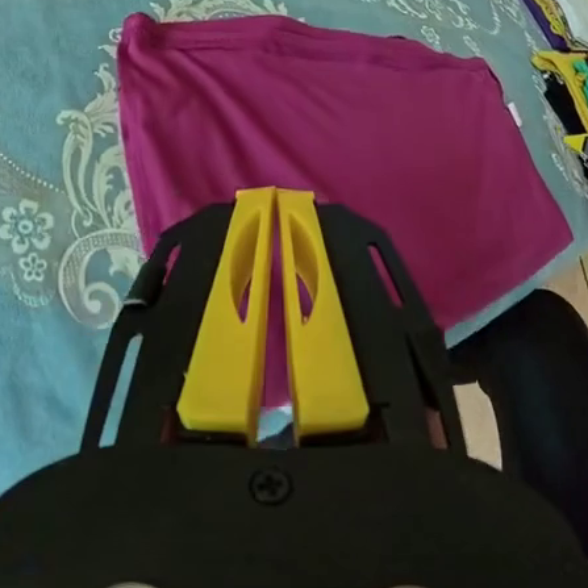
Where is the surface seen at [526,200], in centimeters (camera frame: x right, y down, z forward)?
(34.7, -12.0, 47.4)

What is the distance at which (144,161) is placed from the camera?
260 mm

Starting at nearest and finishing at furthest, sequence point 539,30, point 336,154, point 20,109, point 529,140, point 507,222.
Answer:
point 20,109, point 336,154, point 507,222, point 529,140, point 539,30

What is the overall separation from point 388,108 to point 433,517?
441 millimetres

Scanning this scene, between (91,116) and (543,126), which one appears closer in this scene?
(91,116)

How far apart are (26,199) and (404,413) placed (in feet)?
0.965

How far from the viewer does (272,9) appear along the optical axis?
358 mm

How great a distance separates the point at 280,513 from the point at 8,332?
0.859 ft

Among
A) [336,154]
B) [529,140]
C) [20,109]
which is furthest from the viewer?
[529,140]

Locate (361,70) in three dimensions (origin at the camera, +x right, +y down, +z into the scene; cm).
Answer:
(8.7, -26.8, 39.0)

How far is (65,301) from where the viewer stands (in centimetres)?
24.1

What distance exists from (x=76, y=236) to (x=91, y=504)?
25.2cm

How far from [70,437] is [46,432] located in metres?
0.018

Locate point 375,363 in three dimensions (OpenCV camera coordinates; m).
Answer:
(0.017, 0.015, 0.077)

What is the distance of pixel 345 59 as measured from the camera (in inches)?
14.95

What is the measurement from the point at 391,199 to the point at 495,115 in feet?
0.978

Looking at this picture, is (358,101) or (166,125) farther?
(358,101)

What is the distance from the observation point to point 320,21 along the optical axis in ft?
1.277

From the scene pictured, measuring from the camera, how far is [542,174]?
1.831ft

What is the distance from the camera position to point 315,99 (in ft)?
1.150

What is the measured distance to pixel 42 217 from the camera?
0.781 ft

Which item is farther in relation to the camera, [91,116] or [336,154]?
[336,154]

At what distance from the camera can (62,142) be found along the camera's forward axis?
0.248 metres
